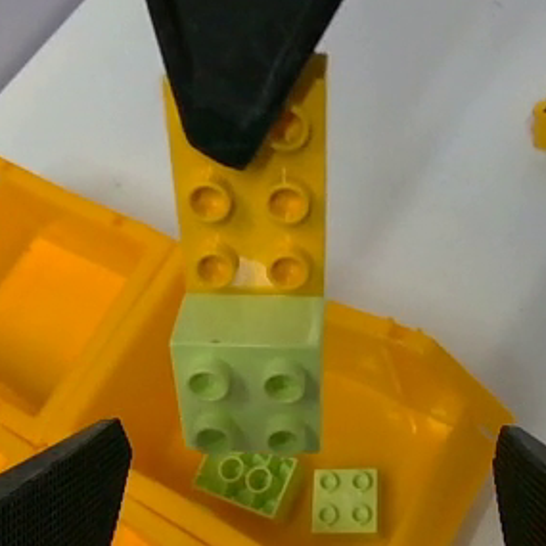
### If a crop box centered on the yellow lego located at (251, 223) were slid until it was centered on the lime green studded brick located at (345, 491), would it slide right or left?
right

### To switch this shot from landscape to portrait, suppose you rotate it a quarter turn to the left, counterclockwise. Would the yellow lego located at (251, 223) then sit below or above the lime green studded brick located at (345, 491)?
below

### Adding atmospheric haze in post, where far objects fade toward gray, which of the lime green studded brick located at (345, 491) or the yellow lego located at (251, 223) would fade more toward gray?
the lime green studded brick

